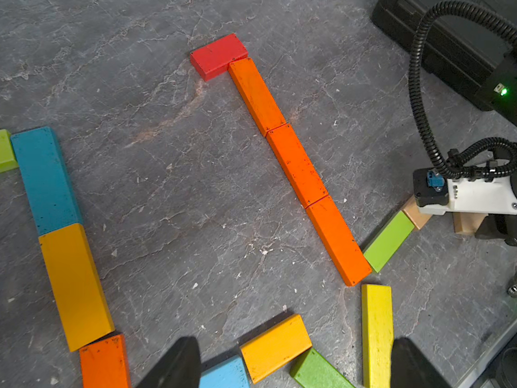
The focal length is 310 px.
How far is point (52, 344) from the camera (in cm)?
24.0
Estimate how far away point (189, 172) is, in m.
0.312
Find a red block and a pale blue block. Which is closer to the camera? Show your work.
Red block: pixel (211, 58), depth: about 34.7 cm
Pale blue block: pixel (223, 387), depth: about 25.1 cm
Depths: 25.1 < 34.7
Answer: pale blue block
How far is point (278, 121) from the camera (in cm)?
34.6
